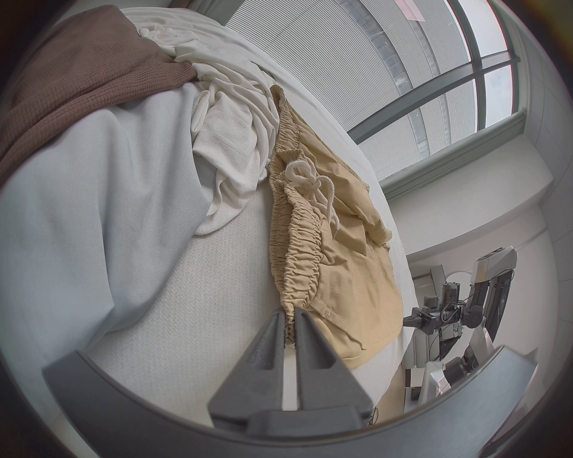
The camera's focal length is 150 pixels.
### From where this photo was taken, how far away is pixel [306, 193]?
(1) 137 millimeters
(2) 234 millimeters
1

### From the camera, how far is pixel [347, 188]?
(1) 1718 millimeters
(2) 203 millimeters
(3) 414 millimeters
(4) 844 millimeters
2

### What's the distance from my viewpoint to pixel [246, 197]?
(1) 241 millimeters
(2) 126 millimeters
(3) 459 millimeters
2

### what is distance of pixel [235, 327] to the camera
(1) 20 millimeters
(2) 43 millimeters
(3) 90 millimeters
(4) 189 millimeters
3

